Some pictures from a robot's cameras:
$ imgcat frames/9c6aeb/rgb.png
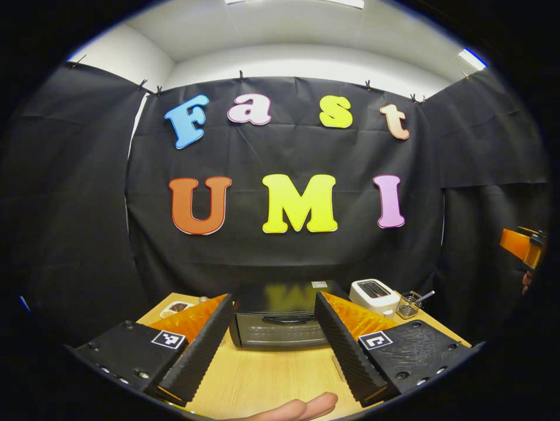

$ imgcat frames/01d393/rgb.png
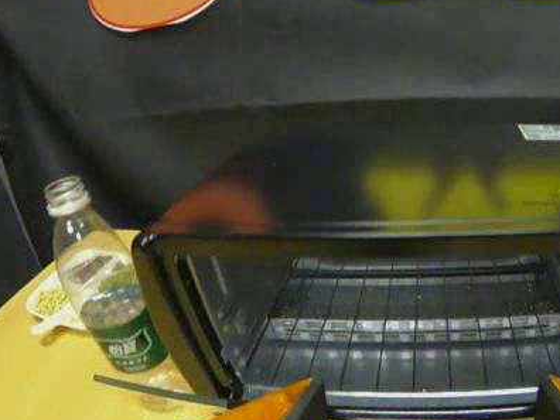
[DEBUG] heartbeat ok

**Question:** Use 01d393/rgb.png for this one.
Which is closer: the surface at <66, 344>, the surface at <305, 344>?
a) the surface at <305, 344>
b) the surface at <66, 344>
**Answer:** a) the surface at <305, 344>

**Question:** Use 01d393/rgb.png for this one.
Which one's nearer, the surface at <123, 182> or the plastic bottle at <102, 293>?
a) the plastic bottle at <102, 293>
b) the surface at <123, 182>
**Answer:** a) the plastic bottle at <102, 293>

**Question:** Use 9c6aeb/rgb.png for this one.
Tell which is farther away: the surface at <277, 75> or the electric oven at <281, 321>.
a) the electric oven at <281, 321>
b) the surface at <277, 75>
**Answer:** b) the surface at <277, 75>

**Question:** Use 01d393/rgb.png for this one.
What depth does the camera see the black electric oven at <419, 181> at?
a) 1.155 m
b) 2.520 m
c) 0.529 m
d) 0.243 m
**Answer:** d) 0.243 m

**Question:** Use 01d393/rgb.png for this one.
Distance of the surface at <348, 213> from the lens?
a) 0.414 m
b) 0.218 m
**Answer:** b) 0.218 m

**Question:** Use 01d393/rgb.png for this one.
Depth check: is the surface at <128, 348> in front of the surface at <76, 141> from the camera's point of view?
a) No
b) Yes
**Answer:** b) Yes

